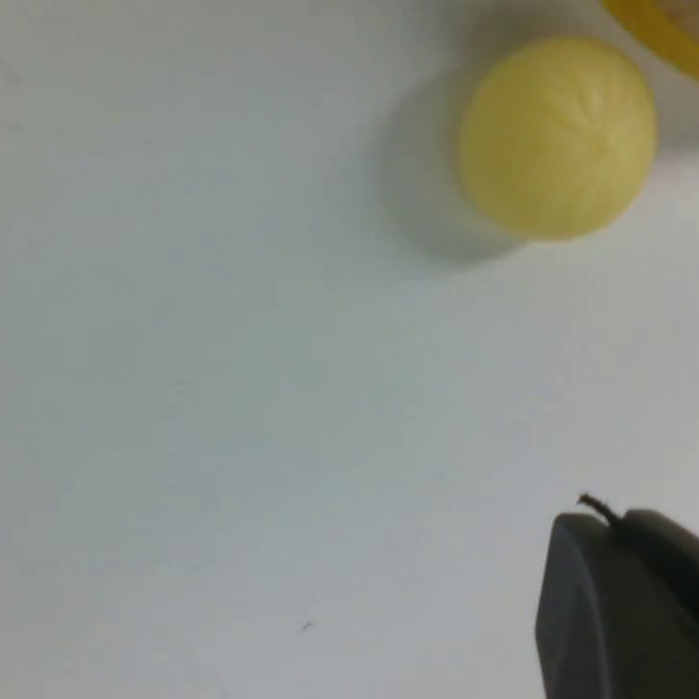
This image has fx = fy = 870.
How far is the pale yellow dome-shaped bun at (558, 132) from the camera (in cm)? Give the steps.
Physical span: about 5.2 cm
Edge pixels: (558, 38), (558, 239)
Span in the image = 239 - 38 = 201 px
Distance = focal length * physical span / span in the image = 870 * 5.2 / 201 = 22.5 cm
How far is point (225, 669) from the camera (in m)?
0.251
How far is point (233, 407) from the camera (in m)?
0.245
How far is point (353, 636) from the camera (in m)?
0.261
